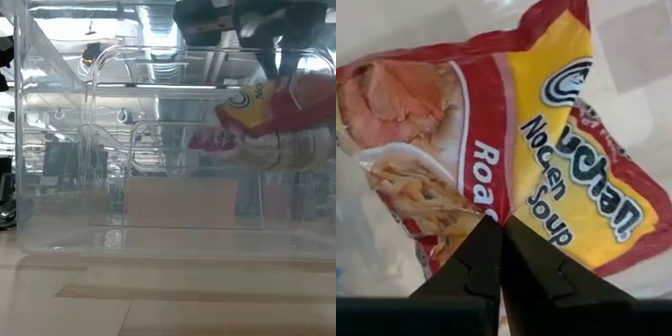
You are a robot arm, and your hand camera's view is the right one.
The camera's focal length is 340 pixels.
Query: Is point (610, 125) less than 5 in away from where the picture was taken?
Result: No
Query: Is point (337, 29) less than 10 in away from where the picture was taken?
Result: Yes
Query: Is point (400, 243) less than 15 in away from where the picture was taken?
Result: Yes
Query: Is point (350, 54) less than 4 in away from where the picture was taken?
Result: No
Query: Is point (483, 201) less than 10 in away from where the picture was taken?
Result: Yes
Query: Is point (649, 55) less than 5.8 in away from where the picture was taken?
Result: No
